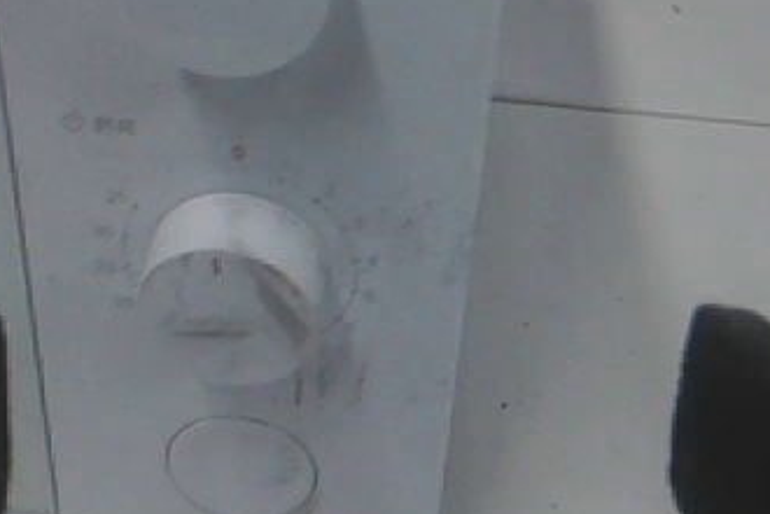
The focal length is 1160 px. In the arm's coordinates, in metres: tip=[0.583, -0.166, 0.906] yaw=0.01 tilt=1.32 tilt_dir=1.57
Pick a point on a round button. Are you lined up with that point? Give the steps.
Round button: at (243, 468)
Where the gripper would land if lowered straight down: below the picture
Error right in the picture ≈ -0.011 m
Error up in the picture ≈ 0.093 m
Picture right, in the arm's axes = (cos(yaw), sin(yaw)) = (cos(0.01), sin(0.01)) = (1.000, 0.010)
Picture up, in the arm's axes = (-sin(yaw), cos(yaw)) = (-0.010, 1.000)
Move = error right × picture right + error up × picture up = -0.011 × (1.000, 0.010) + 0.093 × (-0.010, 1.000) = (-0.012, 0.093) m
Goal = tip + move = (0.583, -0.166) + (-0.012, 0.093) = (0.571, -0.073) m
Distance to move = √((-0.012)² + 0.093²) = 0.094 m
Lined up (within 0.02 m)? 0.094 ≥ 0.02, so no
